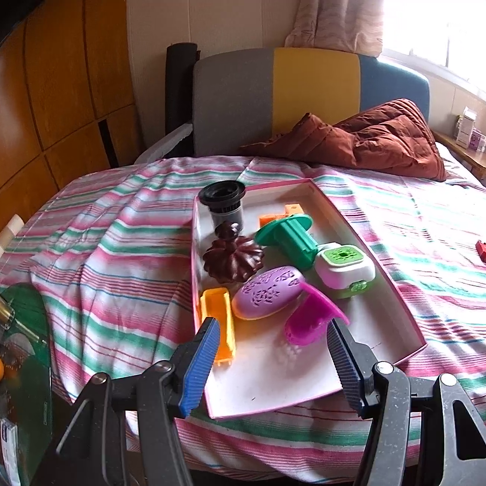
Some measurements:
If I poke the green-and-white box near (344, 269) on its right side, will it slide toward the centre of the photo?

yes

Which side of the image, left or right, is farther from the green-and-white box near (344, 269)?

left

